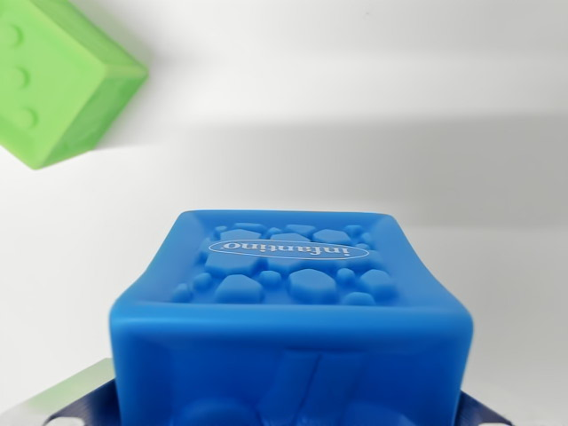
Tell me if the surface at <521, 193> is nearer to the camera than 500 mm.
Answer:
Yes.
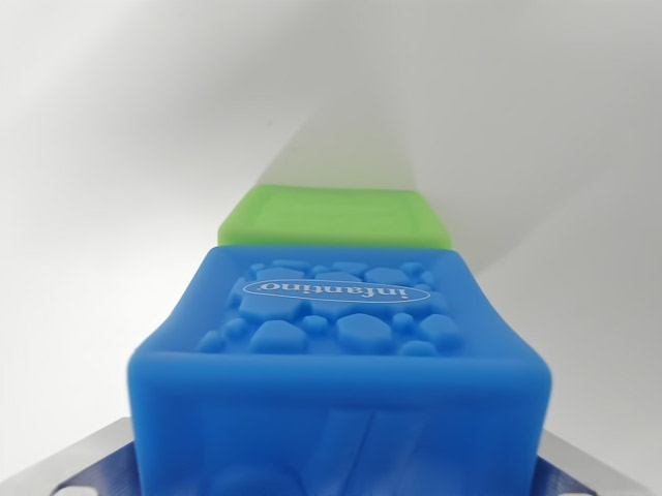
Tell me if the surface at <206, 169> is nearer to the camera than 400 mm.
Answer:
Yes.
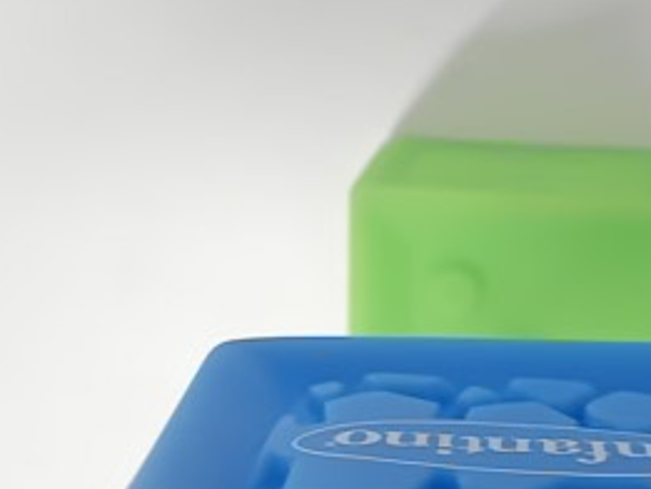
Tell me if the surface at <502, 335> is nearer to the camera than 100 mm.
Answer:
No.
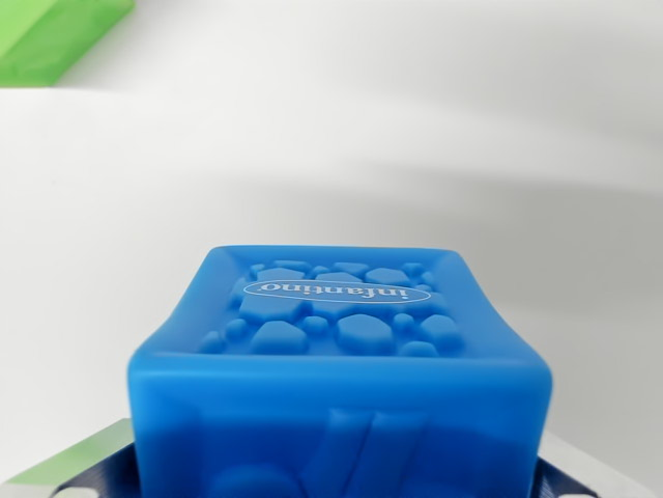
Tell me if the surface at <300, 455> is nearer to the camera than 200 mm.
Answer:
Yes.
